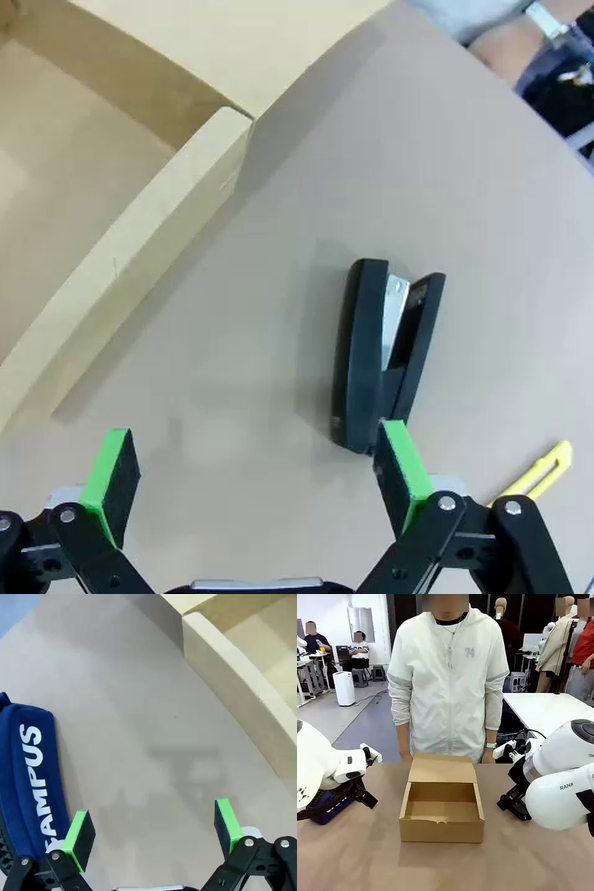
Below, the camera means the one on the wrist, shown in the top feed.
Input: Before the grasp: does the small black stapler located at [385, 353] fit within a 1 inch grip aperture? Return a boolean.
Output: False
